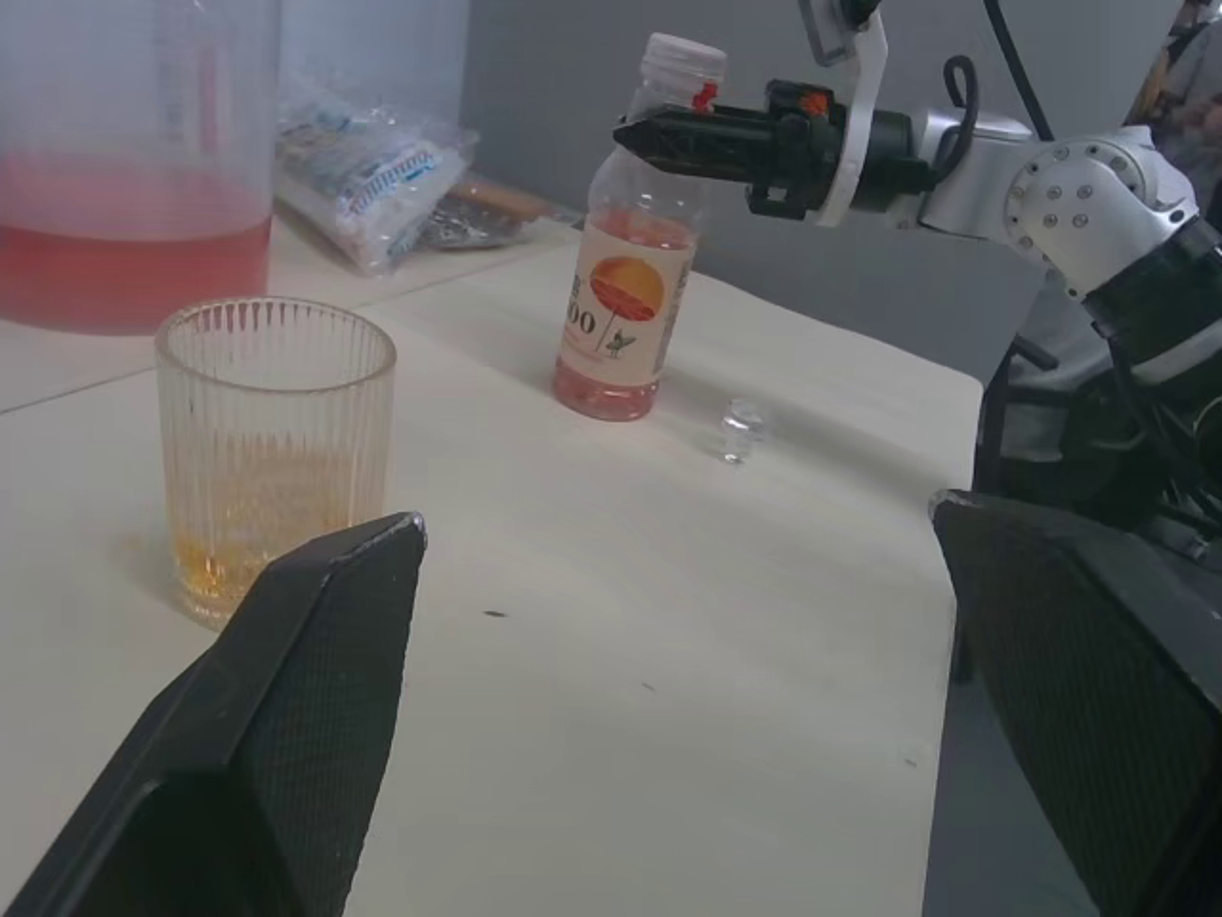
If you crop this photo a little at a time from the top edge, which of the juice bottle at (646, 214) or the white cap at (676, 62) gets cut off first?
(1) the juice bottle (2) the white cap
2
Reading the photo row by row from the top, which of the juice bottle at (646, 214) or the white cap at (676, 62) would you reach first?
(1) the juice bottle (2) the white cap
2
